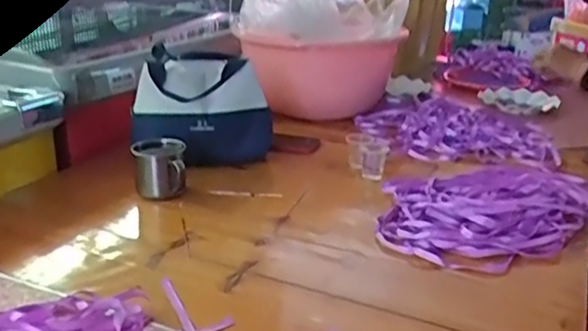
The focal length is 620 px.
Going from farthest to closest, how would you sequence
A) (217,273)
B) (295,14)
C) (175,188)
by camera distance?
(295,14), (175,188), (217,273)

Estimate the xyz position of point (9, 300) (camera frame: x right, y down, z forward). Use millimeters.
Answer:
(-323, 153, 707)

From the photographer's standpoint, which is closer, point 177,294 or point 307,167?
point 177,294

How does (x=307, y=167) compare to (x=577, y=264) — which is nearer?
(x=577, y=264)

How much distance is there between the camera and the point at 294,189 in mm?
1203

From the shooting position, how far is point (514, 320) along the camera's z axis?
674 mm

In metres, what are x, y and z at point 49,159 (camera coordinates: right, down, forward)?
(-0.419, -0.011, 1.069)

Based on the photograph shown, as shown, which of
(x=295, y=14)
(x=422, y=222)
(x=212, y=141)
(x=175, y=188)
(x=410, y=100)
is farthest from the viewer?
(x=410, y=100)

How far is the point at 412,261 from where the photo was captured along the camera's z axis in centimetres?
80.2

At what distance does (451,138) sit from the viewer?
1.241 metres

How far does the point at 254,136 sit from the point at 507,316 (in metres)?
0.596

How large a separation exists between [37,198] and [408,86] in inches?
41.92

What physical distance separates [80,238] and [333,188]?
49.9 centimetres

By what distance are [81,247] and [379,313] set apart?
41.5cm

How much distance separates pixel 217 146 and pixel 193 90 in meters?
0.109

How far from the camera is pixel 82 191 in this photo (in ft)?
3.428

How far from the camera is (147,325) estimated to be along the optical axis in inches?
26.06

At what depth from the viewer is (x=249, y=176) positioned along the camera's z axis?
1.148 metres

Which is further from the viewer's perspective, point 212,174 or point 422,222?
point 212,174

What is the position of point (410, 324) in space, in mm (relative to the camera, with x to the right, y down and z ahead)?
(126, 172, 675)

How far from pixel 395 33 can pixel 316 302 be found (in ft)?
2.912

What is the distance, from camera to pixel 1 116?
97.0 cm

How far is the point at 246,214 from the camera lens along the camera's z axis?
3.098ft
